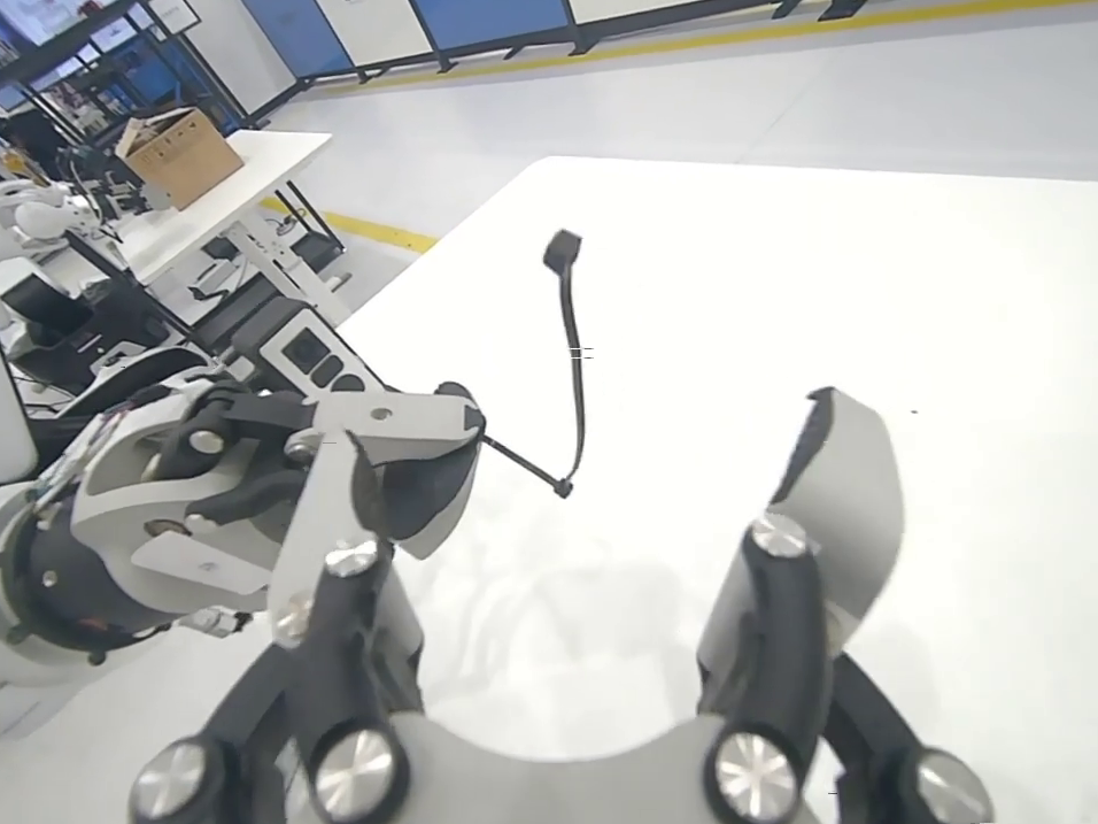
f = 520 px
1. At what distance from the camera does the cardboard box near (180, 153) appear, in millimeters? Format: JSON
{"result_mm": 1333}
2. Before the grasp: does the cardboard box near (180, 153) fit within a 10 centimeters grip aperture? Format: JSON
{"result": false}
